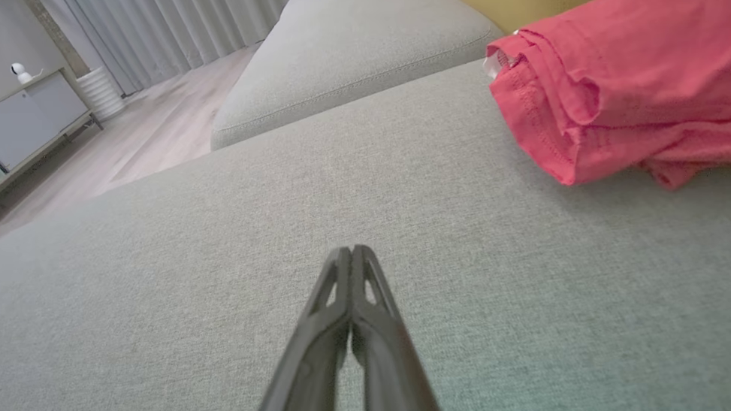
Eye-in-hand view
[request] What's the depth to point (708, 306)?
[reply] 143 mm.
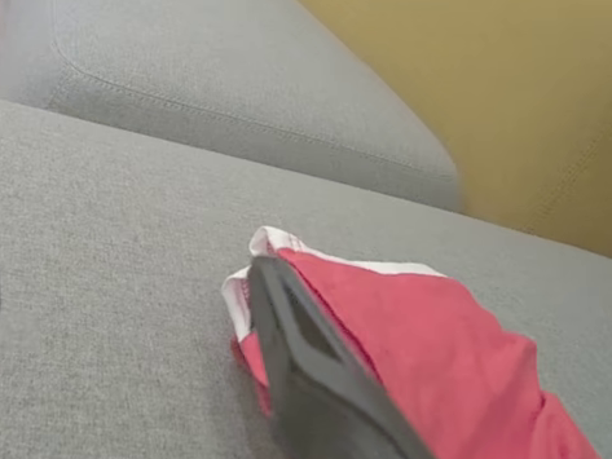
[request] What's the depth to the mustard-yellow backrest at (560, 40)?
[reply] 875 mm.
